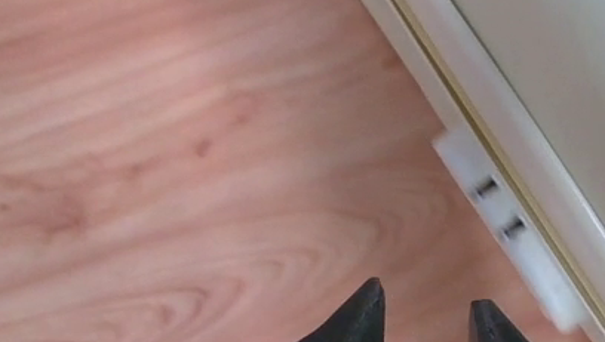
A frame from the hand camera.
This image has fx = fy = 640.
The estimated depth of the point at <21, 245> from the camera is 312 mm.
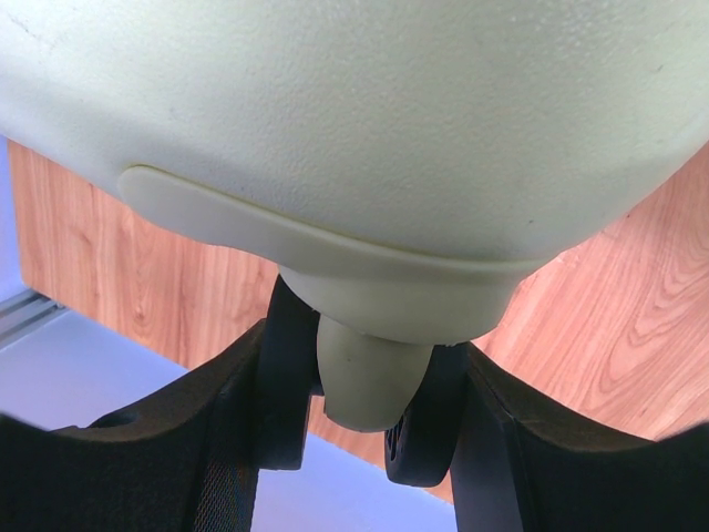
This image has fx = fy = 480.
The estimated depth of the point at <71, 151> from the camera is 71 mm.
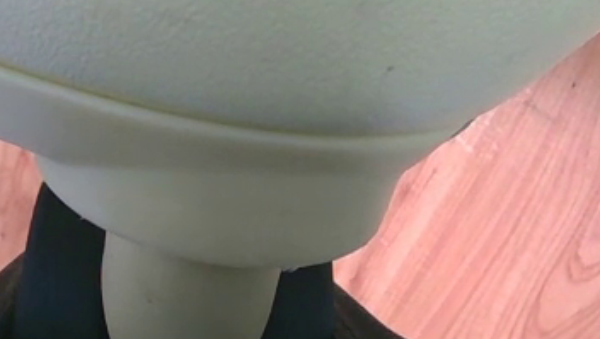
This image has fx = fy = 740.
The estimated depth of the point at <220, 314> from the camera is 96 mm.
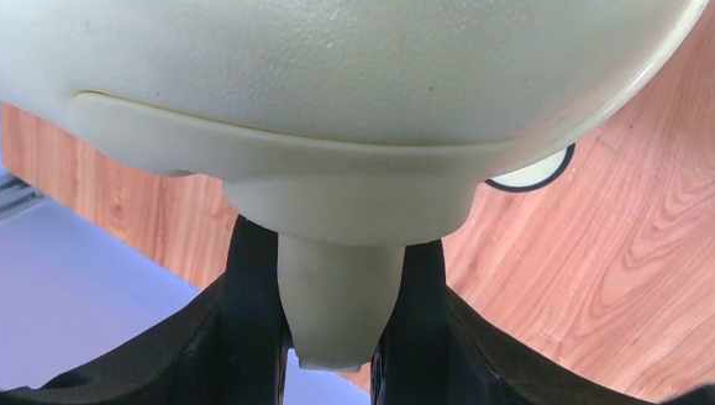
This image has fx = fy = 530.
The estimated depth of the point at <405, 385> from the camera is 105 mm.
